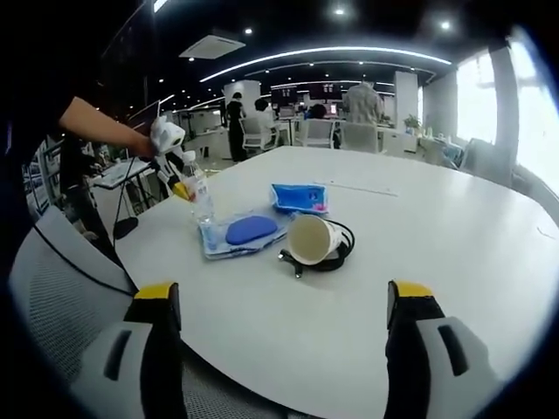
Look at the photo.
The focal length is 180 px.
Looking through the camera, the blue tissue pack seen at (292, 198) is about 44 cm away.
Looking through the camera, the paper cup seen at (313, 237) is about 26 cm away.
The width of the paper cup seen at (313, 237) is 7 cm.
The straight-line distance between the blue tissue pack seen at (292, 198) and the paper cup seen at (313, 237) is 19 cm.
